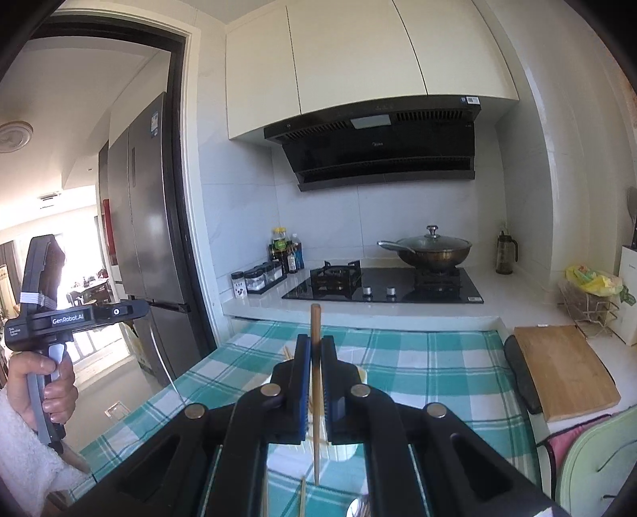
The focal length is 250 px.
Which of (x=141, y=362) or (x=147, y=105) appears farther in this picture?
(x=141, y=362)

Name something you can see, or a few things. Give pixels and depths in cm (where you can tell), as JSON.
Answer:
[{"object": "gas hob", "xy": [382, 285]}, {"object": "wooden chopstick", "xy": [315, 323]}, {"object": "wooden cutting board", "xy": [563, 369]}, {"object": "fridge", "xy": [146, 223], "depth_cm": 100.2}, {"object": "lidded wok", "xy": [432, 248], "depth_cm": 79.0}]

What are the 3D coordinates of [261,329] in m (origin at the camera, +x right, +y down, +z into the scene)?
(-0.200, 0.247, 0.823)

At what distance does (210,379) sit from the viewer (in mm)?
553

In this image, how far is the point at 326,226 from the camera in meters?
1.33

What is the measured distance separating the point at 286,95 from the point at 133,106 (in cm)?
96.5

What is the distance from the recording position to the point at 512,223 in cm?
86.4

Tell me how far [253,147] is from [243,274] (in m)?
0.69

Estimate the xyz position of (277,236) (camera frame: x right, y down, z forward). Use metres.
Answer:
(-0.223, -0.121, 1.333)

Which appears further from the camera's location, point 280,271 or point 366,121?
point 280,271

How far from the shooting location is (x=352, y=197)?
124.5 centimetres

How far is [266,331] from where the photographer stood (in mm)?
805

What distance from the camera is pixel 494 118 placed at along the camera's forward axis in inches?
30.66

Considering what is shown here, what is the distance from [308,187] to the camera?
4.022 feet

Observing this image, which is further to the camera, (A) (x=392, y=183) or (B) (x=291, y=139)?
(A) (x=392, y=183)

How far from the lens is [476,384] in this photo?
40.9cm

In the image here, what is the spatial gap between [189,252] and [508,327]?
43.30 inches

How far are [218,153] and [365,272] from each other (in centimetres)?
87.0
